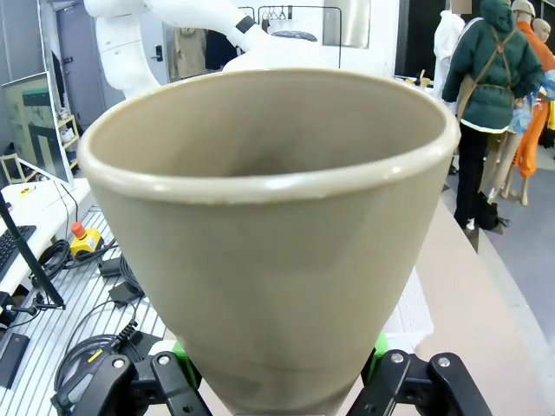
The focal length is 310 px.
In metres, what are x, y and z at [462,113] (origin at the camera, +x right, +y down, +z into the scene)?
(1.047, -0.610, 1.526)

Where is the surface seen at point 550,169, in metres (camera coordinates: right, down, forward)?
(3.386, -0.638, 2.863)

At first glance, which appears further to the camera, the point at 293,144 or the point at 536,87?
the point at 536,87

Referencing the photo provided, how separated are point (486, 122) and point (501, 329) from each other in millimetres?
1458

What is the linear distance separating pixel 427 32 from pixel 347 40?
109.3 cm

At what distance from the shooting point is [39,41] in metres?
2.419

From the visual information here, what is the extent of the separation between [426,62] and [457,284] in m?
4.014

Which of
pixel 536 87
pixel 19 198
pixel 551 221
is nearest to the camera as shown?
pixel 19 198

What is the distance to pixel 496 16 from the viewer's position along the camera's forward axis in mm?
1106

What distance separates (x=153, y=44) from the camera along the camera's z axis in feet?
10.157

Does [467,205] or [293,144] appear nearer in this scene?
[293,144]

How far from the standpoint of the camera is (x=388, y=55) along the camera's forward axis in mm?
3464

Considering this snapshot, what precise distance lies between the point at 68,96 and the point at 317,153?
5.176 m

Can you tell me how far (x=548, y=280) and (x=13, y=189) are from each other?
304.2 centimetres

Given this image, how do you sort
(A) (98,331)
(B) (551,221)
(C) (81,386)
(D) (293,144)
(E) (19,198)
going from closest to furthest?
(D) (293,144)
(C) (81,386)
(A) (98,331)
(E) (19,198)
(B) (551,221)

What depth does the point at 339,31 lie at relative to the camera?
10.843 ft

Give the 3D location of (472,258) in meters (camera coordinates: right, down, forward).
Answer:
(0.396, 0.079, 0.564)

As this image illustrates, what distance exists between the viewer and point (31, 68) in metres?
2.407

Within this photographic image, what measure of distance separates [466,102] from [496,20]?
1.750 ft

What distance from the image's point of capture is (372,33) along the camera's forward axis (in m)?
3.307

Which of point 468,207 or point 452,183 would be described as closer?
point 468,207

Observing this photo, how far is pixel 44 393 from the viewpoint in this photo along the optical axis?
0.447 m

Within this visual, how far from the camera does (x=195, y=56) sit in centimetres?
335.6
